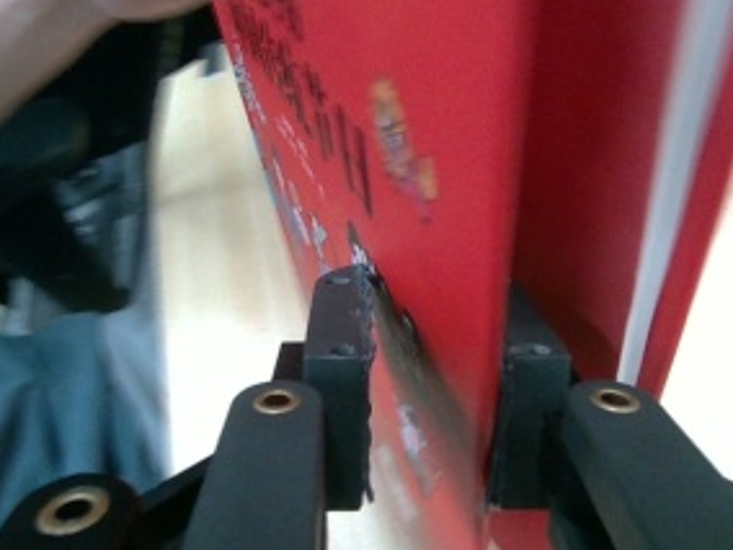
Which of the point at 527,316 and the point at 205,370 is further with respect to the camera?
the point at 205,370

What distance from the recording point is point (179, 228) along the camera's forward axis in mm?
429

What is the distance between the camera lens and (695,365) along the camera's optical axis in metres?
0.251

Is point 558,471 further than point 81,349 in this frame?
No

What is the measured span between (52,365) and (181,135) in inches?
8.43

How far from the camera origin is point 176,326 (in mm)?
383

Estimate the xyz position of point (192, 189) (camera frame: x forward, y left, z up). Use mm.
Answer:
(445, 139, 68)

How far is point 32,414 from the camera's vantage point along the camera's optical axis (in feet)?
1.165

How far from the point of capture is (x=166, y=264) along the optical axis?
41.6cm

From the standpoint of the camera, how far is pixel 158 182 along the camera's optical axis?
18.35 inches

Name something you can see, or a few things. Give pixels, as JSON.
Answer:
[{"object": "red cover", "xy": [424, 202]}]

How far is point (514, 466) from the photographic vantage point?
3.17 inches

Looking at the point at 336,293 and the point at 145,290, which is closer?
the point at 336,293

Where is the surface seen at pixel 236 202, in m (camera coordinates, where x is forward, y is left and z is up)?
(0.418, 0.097, 0.054)

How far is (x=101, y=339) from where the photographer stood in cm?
42.2

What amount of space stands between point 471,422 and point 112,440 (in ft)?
1.154

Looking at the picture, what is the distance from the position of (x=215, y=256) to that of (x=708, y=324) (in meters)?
0.304

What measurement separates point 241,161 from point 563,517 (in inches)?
15.97
